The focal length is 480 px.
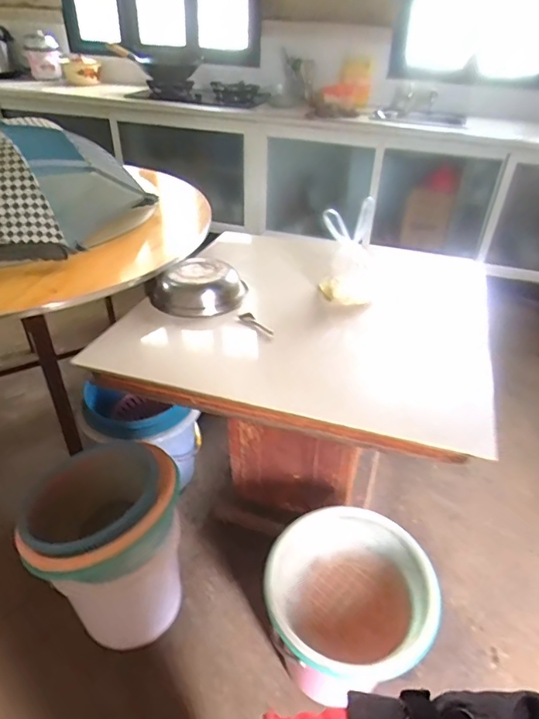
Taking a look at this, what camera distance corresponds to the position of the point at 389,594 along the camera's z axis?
3.376 ft

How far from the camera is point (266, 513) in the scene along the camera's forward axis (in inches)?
53.70

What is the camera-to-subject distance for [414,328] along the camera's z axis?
4.191 feet

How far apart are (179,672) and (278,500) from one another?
0.465 m

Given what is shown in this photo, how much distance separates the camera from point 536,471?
65.84 inches

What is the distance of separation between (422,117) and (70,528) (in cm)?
226.0

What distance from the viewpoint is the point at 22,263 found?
1098mm

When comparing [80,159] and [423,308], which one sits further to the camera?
[80,159]

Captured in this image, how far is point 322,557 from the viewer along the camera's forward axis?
3.581ft

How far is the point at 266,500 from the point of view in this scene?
134.5 cm

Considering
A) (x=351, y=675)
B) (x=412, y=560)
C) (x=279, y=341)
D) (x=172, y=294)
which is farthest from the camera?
(x=279, y=341)

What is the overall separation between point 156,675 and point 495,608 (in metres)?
0.887

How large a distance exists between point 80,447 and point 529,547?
1.399 meters

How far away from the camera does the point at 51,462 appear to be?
60.13 inches

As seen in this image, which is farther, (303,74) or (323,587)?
(303,74)

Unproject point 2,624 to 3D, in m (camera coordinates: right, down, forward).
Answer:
(-0.676, 0.672, 1.204)

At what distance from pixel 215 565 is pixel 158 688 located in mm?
310

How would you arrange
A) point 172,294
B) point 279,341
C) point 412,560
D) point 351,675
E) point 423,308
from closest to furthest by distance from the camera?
point 351,675
point 412,560
point 172,294
point 423,308
point 279,341

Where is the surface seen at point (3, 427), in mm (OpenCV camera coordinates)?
(-955, 243, 1706)

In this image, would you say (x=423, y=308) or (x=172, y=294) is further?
(x=423, y=308)

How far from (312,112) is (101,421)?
1.800 m

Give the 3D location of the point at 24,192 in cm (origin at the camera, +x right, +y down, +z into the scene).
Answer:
(-56.2, -38.3, 109.1)

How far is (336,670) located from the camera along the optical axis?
2.760 ft
